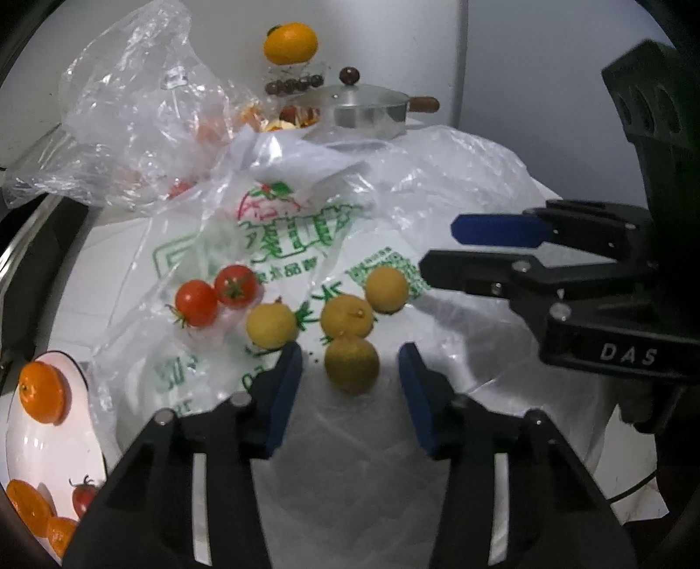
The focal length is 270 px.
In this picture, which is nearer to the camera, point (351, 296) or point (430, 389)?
point (430, 389)

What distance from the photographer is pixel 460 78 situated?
23.72 inches

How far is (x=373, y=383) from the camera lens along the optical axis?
4.58 inches

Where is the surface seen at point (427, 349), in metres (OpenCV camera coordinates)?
(0.043, 0.036, 0.136)

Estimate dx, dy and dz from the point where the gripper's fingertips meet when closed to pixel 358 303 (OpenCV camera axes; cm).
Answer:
(0.5, -2.5, 0.1)

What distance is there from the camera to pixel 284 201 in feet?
0.58

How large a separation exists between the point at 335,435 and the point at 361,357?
0.129 feet

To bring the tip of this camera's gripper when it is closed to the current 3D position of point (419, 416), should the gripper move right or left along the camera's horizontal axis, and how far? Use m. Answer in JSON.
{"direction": "right", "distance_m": 0.024}

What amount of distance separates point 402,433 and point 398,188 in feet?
0.54

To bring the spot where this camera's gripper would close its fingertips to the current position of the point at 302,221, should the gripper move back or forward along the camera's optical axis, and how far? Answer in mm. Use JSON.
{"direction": "forward", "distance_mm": 74}

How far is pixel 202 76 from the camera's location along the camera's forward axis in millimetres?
204

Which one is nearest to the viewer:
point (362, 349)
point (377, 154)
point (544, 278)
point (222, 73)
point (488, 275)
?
point (544, 278)

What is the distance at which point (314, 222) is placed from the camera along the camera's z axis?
20.6 centimetres

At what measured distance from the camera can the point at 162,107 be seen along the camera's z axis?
188mm

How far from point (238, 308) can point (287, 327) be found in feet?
0.12

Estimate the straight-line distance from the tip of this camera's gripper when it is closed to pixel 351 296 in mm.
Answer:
28

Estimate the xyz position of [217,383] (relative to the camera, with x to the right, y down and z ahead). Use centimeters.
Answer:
(-6.9, 5.3, 12.3)

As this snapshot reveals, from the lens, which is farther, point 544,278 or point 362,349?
point 362,349

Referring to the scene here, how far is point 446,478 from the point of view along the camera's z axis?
90mm

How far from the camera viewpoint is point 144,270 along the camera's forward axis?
145mm

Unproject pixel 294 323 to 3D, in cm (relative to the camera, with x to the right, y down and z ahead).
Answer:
(-2.8, 2.1, 13.6)

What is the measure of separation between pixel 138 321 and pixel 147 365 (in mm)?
32

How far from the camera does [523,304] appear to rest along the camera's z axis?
3.00 inches

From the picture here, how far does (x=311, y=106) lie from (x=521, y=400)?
353 millimetres

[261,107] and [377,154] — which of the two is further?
[261,107]

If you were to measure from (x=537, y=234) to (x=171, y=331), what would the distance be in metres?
0.22

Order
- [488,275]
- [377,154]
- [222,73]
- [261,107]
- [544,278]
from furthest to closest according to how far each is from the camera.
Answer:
[222,73] → [261,107] → [377,154] → [488,275] → [544,278]
